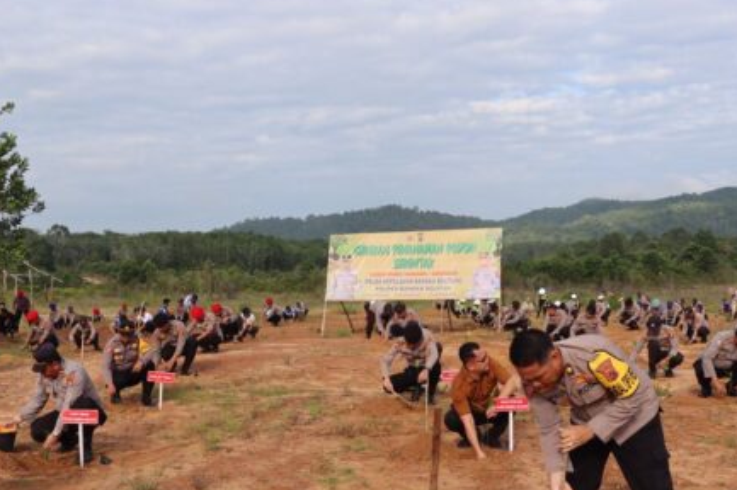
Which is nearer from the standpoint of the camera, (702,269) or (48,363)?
(48,363)

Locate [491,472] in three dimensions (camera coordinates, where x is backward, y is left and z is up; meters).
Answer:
(-8.41, -1.24, -2.32)

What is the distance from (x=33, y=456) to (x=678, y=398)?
922 centimetres

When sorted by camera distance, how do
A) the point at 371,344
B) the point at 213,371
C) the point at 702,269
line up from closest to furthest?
the point at 213,371, the point at 371,344, the point at 702,269

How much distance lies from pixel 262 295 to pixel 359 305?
10.5 meters

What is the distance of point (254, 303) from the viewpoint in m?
40.7

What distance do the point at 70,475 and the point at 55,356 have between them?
124cm

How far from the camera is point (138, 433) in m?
10.5

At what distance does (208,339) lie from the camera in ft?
62.5

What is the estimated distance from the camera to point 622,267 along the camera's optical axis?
46.7 m

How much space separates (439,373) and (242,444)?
301 cm

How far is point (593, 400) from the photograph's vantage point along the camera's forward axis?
4.92 m

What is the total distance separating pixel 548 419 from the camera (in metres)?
4.96

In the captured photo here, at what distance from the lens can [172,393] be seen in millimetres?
13236

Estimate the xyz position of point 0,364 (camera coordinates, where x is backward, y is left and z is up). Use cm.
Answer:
(-1696, 790, -258)

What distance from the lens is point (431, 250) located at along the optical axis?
24.1 m

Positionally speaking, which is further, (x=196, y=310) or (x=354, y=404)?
(x=196, y=310)

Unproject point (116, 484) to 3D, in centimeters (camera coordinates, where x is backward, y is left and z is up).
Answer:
(-793, 251, -239)

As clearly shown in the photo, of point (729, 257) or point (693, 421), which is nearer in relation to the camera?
point (693, 421)

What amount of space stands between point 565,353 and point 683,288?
142ft

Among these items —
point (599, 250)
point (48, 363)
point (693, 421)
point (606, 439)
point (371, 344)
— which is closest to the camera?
point (606, 439)

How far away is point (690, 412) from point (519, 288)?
3428 centimetres

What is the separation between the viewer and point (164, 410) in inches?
466
